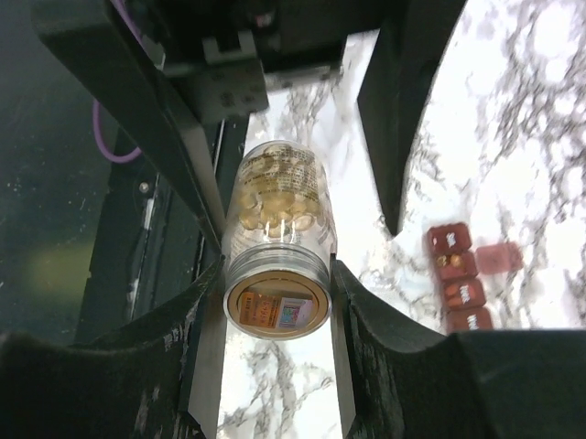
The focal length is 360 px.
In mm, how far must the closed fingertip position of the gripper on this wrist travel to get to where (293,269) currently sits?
26

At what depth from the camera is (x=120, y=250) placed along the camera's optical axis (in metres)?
0.41

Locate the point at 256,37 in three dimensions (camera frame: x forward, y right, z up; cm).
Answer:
(14.3, -1.6, 7.4)

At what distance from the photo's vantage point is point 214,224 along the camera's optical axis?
16.5cm

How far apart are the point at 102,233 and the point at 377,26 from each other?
393 mm

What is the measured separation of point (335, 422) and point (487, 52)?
1.651 ft

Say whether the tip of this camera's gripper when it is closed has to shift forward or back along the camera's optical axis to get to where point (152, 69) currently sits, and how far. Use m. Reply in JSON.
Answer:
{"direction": "back", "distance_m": 0.030}

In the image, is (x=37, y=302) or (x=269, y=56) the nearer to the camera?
(x=269, y=56)

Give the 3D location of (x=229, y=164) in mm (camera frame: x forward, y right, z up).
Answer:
(426, -78, 68)

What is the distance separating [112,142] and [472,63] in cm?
44.6

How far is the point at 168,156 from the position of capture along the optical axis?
14.0cm

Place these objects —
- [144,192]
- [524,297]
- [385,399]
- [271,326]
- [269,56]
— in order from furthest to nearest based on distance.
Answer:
1. [144,192]
2. [524,297]
3. [269,56]
4. [271,326]
5. [385,399]

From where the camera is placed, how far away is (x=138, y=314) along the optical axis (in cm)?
39.9

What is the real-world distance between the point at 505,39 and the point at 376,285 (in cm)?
33.2

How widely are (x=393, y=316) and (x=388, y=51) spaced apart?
0.328ft

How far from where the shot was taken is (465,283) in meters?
0.35

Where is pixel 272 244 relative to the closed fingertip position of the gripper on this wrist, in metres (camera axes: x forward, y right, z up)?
(-0.015, -0.003, 0.011)

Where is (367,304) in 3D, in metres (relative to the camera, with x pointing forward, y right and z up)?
(0.099, 0.020, -0.023)

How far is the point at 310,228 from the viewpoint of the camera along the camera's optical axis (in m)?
0.15

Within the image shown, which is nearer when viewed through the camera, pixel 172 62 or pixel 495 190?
pixel 172 62

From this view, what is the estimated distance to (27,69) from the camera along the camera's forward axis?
473 mm

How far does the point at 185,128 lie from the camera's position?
0.14 m

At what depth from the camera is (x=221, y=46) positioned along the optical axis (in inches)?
5.57

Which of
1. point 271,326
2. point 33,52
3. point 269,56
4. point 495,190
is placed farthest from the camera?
point 33,52

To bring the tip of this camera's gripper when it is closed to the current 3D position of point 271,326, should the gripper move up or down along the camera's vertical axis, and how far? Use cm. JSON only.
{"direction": "down", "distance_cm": 1.9}

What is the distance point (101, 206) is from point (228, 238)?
341 millimetres

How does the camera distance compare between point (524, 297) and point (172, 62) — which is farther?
point (524, 297)
